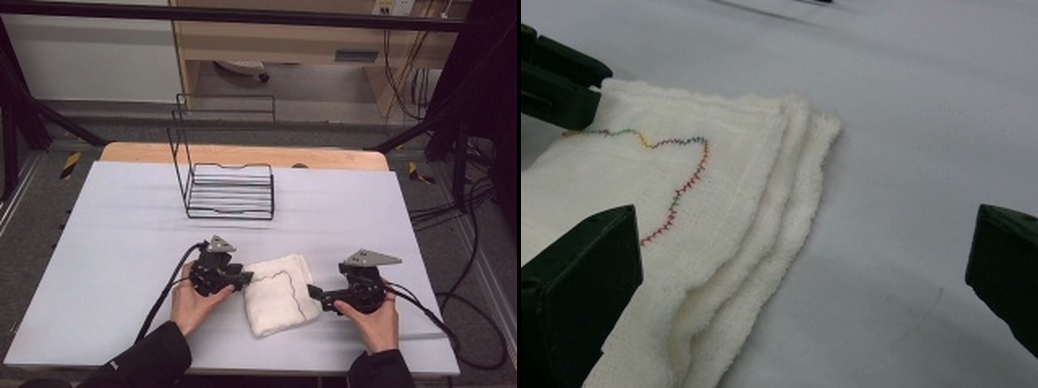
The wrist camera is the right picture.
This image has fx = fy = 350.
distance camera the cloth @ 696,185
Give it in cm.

15 centimeters

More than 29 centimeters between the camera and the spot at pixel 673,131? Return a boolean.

False

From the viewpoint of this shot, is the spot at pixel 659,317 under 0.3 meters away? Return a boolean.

True

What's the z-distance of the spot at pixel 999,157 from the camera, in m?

0.15 meters

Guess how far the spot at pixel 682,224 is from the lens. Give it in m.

0.14 meters

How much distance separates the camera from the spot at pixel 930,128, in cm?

16 centimeters

